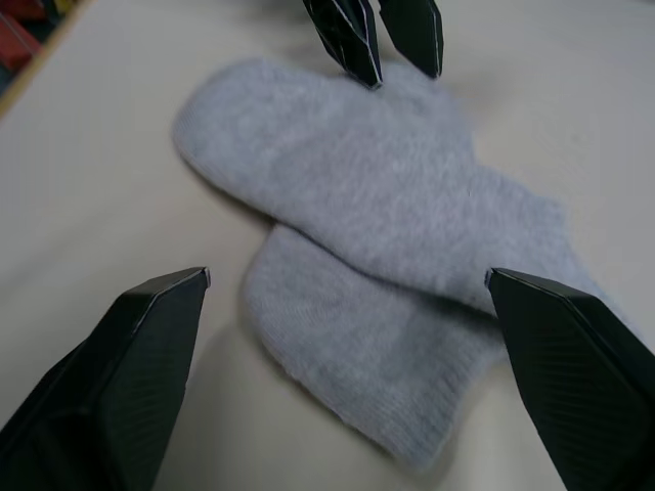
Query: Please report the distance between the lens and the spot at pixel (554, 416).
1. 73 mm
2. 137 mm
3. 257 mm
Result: 1
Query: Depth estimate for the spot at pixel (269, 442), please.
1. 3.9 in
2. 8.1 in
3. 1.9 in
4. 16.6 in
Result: 1
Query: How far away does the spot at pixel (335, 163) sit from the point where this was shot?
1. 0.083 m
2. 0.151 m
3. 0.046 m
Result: 2
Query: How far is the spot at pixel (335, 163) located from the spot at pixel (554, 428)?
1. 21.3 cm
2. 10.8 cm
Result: 2
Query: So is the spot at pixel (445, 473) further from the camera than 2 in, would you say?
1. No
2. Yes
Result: 2
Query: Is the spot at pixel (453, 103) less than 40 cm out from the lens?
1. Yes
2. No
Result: 1
